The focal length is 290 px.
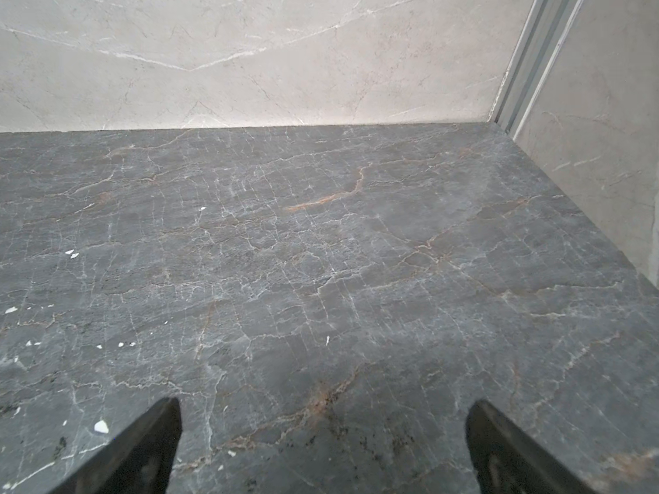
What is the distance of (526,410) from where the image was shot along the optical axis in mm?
174

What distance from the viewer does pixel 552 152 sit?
15.13 inches

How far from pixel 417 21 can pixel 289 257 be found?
328 millimetres

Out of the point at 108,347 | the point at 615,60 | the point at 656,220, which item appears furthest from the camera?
the point at 615,60

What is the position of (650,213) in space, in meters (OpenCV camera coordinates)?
(0.305, -0.031, 0.285)

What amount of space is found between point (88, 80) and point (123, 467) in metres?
0.476

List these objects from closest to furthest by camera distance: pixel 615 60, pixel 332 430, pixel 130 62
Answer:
pixel 332 430
pixel 615 60
pixel 130 62

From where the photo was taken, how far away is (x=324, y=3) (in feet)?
1.124

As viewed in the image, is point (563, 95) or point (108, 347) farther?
point (563, 95)

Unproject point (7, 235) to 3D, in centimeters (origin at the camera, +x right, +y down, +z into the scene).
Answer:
(-28.6, -1.0, 25.5)

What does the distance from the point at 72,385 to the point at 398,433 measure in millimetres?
195

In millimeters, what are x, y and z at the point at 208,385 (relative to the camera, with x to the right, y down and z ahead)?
(-74, 79, 178)

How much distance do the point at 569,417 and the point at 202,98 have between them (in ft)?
1.573

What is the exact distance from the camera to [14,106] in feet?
1.264

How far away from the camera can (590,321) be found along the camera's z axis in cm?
21.3

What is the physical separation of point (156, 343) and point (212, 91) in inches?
12.98

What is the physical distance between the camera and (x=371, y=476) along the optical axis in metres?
0.152

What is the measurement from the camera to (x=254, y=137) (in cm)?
37.6

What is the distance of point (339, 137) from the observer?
378 millimetres

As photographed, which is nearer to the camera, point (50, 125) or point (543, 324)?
point (543, 324)

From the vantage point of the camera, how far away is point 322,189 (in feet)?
1.007

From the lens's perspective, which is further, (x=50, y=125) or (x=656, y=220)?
(x=50, y=125)

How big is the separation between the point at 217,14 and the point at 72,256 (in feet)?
0.965
